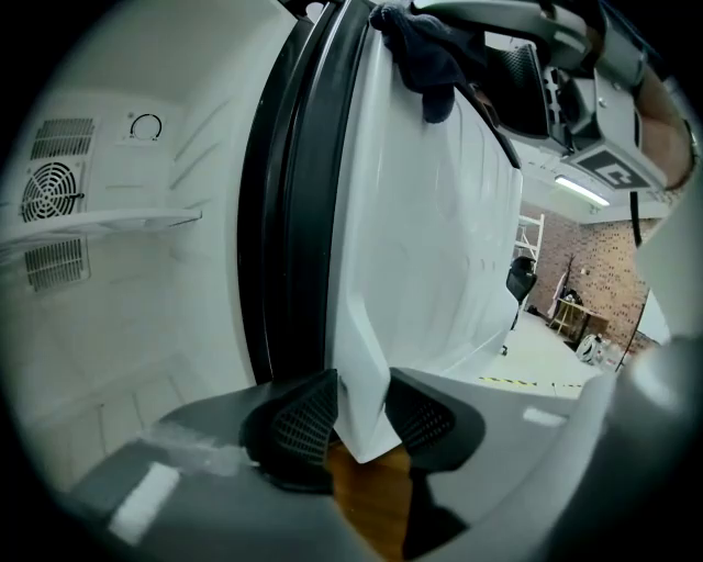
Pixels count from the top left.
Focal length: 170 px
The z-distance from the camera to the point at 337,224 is 9.0 centimeters.
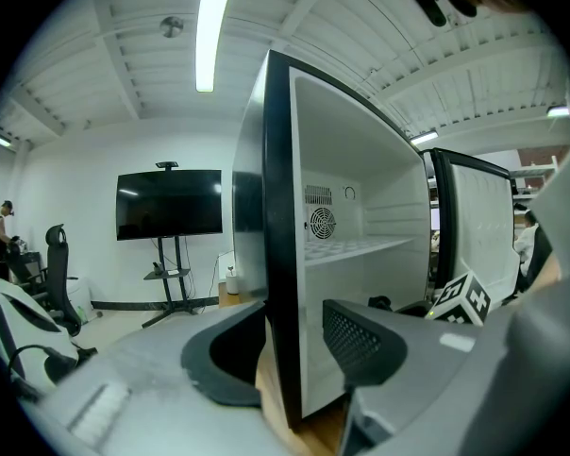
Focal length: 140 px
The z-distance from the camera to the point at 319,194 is 36.6 centimeters.
